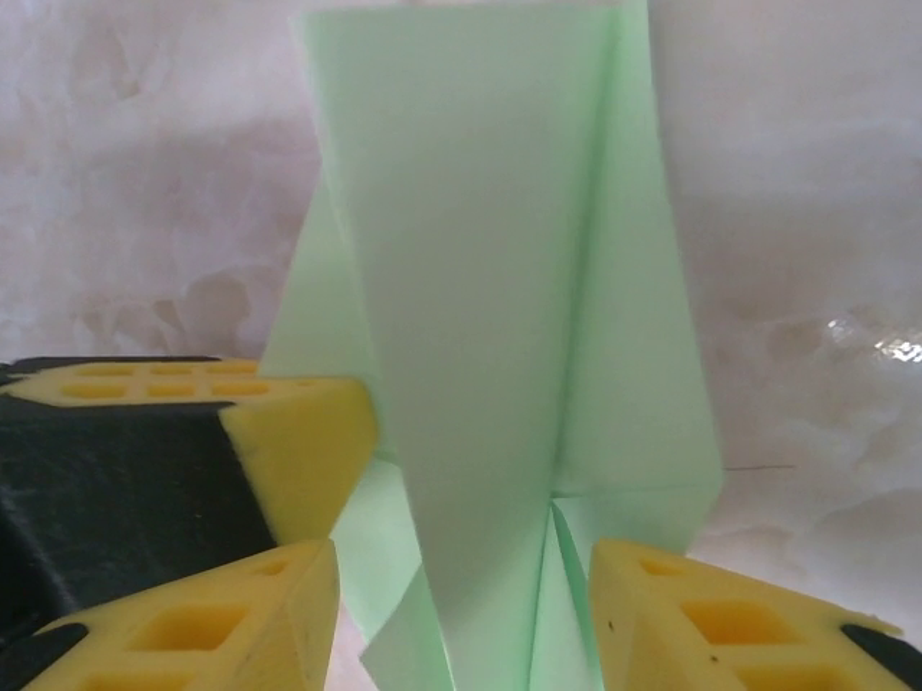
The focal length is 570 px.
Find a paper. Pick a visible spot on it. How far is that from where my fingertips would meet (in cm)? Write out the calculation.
Where the fingertips would meet: pixel (465, 565), depth ≈ 9.3 cm
Paper: pixel (487, 269), depth ≈ 10.7 cm
Forward = object depth - fingertip depth = 10.7 - 9.3 = 1.4 cm
Right of the fingertips ≈ 0.4 cm
Down from the fingertips ≈ -5.1 cm
Total distance = sqrt(forward^2 + right^2 + down^2) = sqrt(1.4^2 + 0.4^2 + (-5.1)^2) = 5.3 cm
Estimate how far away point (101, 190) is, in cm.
18.0
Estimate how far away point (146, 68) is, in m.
0.168
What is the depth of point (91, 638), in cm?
6.2
